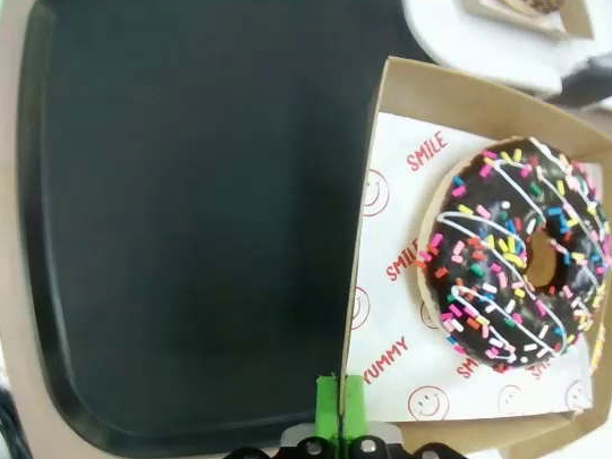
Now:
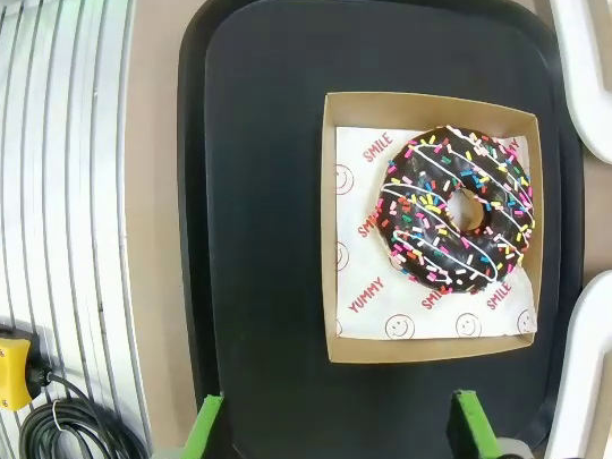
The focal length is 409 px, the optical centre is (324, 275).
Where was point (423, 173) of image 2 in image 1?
moved
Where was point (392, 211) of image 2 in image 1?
moved
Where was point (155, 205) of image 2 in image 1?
[5, 157]
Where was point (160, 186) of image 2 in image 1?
[9, 139]
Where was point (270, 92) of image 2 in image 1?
[104, 43]
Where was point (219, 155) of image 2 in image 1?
[57, 105]
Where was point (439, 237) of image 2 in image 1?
moved
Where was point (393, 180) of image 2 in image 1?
moved
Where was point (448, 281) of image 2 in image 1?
moved
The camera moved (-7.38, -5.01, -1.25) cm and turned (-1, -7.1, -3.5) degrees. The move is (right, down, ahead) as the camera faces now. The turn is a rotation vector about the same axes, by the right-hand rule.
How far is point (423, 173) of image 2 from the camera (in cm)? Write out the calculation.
In image 1: it moved, so can't triangulate
Depth by eye ≈ 21.0 cm
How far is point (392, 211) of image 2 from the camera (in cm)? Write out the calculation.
In image 1: it moved, so can't triangulate
Depth by eye ≈ 21.5 cm
